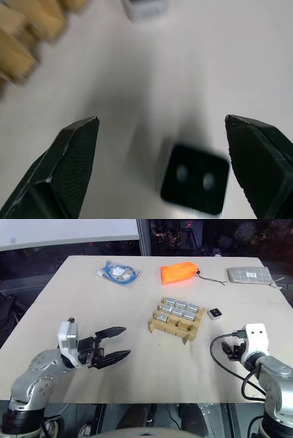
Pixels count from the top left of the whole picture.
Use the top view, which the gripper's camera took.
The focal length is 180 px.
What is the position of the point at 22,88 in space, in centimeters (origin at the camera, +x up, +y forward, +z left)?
(1.7, 15.6, 10.7)

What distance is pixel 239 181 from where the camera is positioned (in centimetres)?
8.2

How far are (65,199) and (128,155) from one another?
0.079m

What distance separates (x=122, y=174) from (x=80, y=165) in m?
0.063

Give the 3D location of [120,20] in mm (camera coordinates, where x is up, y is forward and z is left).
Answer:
(94, 191, 25)

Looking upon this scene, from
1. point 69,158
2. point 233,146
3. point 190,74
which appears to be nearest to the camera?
point 69,158

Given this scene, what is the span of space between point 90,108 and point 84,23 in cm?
9.6

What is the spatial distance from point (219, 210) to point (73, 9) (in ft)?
0.690

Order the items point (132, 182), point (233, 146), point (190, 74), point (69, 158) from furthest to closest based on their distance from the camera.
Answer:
point (190, 74) → point (132, 182) → point (233, 146) → point (69, 158)

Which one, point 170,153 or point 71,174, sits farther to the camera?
point 170,153

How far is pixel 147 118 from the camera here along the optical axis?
15.3 centimetres

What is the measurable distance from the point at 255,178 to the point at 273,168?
12 mm

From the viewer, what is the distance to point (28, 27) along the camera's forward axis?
0.146 metres

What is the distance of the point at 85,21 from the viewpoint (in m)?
0.186

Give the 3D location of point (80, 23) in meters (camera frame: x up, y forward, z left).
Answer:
(0.088, 0.185, 0.066)

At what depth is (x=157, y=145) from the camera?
0.469 ft

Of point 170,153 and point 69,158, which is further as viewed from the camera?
point 170,153

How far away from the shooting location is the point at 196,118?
0.155m

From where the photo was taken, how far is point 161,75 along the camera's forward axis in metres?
0.170

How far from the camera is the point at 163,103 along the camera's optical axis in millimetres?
160

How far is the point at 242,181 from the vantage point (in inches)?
3.14

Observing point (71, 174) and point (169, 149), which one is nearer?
point (71, 174)

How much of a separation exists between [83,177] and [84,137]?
0.055 feet
